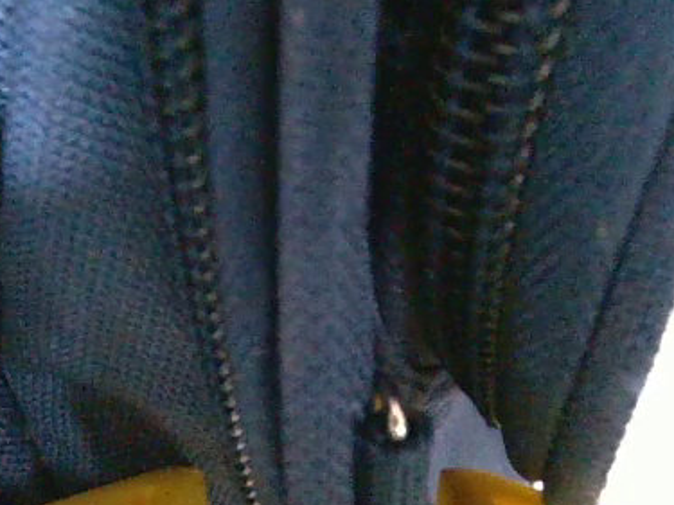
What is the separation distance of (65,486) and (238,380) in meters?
0.034

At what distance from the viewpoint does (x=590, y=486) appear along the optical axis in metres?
0.070

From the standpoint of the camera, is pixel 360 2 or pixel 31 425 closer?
pixel 360 2

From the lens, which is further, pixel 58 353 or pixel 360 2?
pixel 58 353

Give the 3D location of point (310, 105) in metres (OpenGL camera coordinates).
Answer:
(-0.002, 0.011, -0.055)

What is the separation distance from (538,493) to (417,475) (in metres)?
0.016

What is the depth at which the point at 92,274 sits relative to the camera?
0.229 ft

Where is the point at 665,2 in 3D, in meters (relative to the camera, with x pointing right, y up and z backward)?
(0.023, 0.018, -0.051)

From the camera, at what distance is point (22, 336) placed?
0.074 metres

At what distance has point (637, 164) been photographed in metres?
0.056

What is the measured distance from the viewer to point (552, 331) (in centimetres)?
6.4

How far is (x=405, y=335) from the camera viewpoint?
75 millimetres

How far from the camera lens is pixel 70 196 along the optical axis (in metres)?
0.066

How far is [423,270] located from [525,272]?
1.0cm

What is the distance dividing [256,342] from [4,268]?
1.10 inches

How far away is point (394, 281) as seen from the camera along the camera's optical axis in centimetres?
7.2

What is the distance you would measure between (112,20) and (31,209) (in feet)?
0.070

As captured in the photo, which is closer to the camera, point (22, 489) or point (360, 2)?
point (360, 2)

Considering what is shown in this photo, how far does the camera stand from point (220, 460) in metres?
0.081

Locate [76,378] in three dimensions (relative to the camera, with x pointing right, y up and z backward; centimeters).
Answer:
(-2.9, -1.4, -7.7)

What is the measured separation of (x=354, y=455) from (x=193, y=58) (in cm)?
4.2
